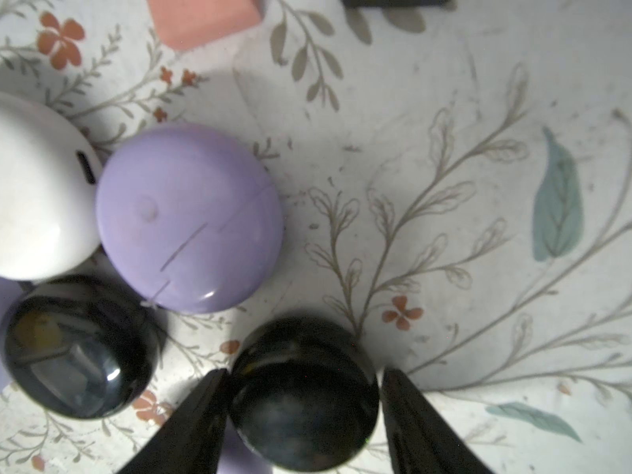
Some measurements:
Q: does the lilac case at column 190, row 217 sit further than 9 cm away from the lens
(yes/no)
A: no
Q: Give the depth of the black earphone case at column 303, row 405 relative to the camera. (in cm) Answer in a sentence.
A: The picture puts the black earphone case at column 303, row 405 at a depth of 7.8 cm.
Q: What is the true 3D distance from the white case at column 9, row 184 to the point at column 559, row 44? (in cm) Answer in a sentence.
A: Measured point to point, the white case at column 9, row 184 and the point at column 559, row 44 are 13.9 cm apart.
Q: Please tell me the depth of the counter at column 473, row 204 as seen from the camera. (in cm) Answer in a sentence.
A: The counter at column 473, row 204 sits 7.7 cm from the camera.
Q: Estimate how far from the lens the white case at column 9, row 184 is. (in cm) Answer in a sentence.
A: In this image, the depth of the white case at column 9, row 184 is roughly 6.4 cm.
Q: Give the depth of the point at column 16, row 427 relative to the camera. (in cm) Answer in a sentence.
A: Along the camera's viewing axis, the point at column 16, row 427 is 12.3 cm out.
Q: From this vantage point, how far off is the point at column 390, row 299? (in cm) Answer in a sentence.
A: The camera is separated from the point at column 390, row 299 by 8.8 cm.
